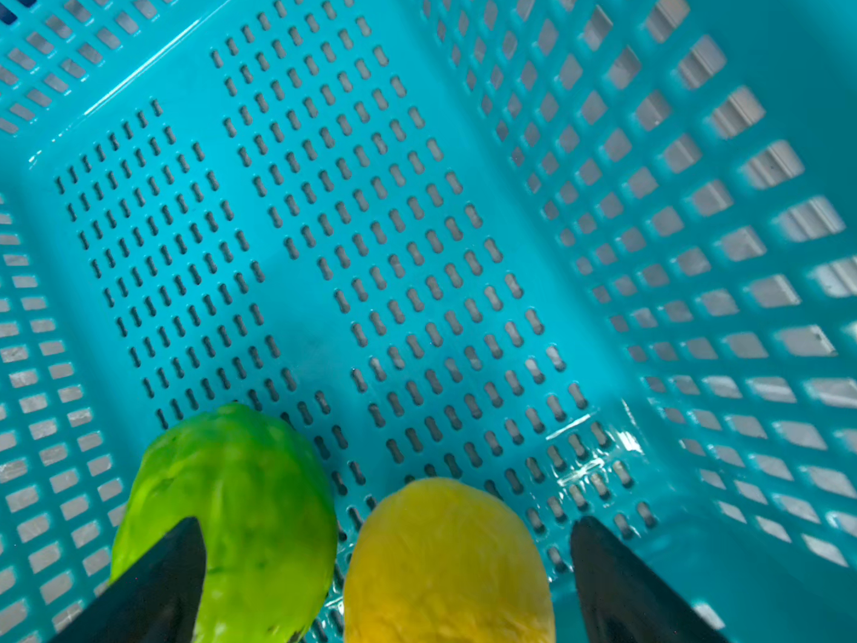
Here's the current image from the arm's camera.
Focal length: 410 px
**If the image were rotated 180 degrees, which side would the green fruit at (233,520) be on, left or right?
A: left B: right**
B

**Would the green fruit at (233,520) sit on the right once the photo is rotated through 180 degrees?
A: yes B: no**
A

